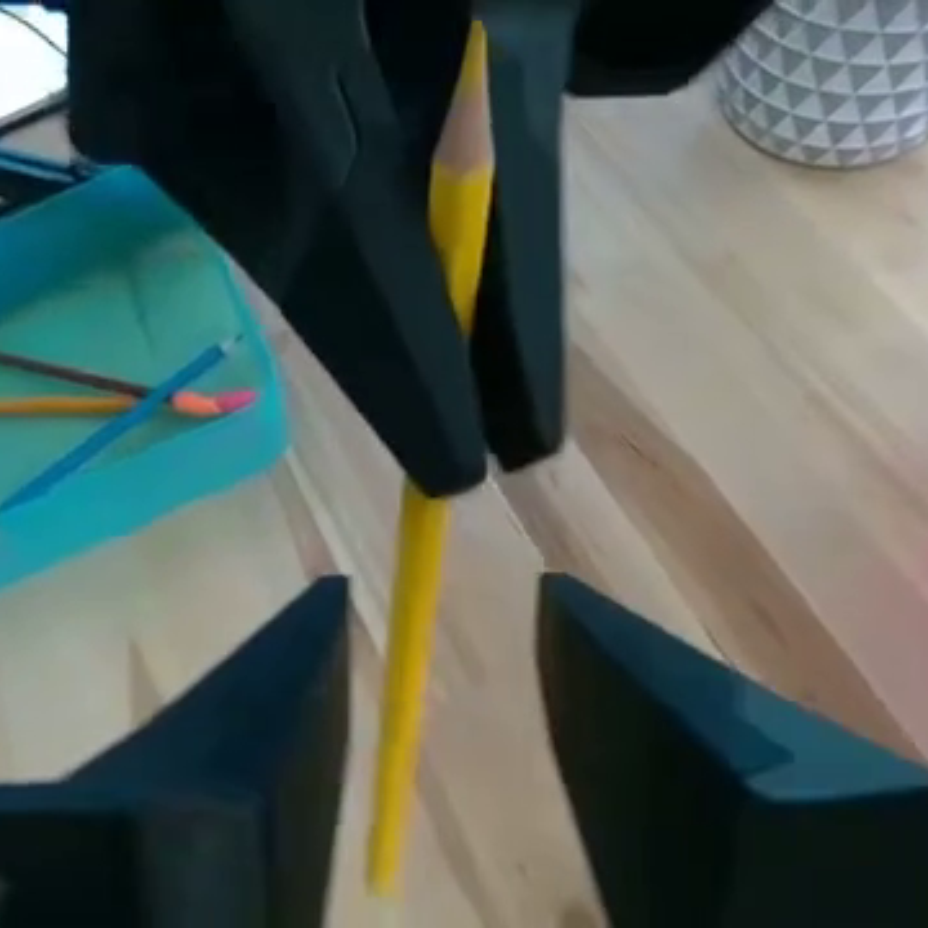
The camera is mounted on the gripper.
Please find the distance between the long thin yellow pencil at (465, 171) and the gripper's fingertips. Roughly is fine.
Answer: around 2 in
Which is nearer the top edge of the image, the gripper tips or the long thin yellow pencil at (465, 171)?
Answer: the long thin yellow pencil at (465, 171)
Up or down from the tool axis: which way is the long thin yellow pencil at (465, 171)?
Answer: up
